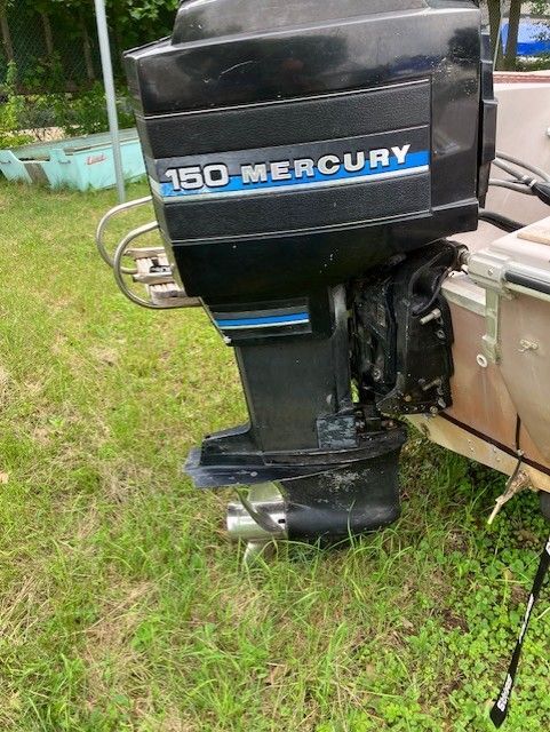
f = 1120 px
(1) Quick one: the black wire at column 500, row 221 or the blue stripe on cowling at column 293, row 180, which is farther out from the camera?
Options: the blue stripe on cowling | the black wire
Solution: the black wire
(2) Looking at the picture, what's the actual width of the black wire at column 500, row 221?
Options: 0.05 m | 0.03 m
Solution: 0.03 m
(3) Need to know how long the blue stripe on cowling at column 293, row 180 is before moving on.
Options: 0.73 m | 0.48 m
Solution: 0.48 m
